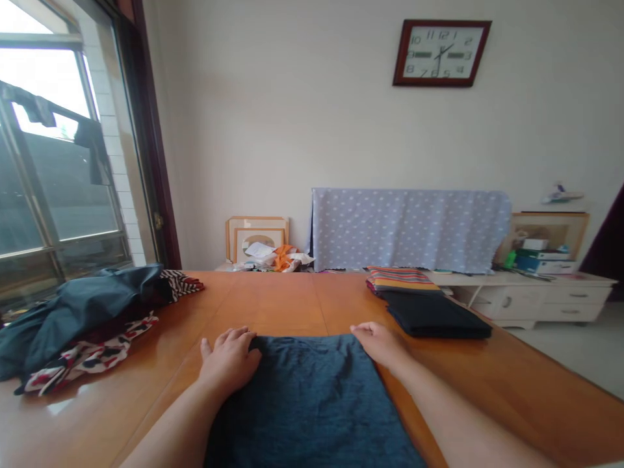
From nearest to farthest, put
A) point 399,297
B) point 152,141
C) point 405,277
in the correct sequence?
point 399,297 → point 405,277 → point 152,141

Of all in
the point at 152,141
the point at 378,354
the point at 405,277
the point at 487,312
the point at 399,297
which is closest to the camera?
the point at 378,354

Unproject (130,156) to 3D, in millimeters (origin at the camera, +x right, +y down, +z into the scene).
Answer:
(-1043, -587, 1101)

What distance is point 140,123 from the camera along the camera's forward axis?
1.038m

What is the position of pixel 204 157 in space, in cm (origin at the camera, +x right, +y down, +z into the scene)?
(-74.3, -69.2, 137.1)

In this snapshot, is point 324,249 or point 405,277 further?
point 324,249

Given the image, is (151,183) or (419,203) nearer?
(151,183)

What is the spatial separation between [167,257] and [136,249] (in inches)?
8.16

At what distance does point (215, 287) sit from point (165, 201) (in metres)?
0.978

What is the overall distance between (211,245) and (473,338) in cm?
157.3

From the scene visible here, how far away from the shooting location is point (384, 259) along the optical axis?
5.095 ft

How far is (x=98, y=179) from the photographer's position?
76.88 inches

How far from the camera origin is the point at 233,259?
5.250 ft

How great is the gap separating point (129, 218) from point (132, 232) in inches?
5.14

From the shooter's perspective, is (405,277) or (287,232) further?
(287,232)

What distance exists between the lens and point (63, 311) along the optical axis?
1.282 feet

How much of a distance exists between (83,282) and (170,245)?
3.307 feet

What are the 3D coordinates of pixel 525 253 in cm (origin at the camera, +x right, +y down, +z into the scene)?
(171.8, 22.2, 190.3)

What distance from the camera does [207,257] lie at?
61.33 inches

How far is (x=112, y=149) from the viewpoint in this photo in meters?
1.133

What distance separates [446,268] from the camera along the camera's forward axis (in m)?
1.641

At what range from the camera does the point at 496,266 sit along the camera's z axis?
1.896 metres

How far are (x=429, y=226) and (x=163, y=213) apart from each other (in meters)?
1.810
